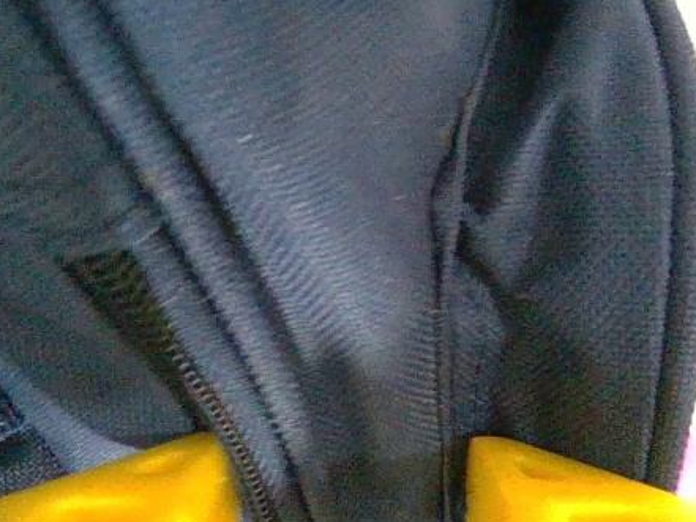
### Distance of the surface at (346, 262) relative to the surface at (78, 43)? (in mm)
Approximately 38 mm.

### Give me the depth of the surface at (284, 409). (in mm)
Around 79 mm.

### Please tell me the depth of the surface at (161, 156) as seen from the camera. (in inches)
About 2.6 in.

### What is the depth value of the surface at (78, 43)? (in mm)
63 mm.

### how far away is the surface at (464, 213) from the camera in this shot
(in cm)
Its depth is about 9.0 cm.

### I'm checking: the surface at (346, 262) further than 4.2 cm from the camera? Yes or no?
Yes.

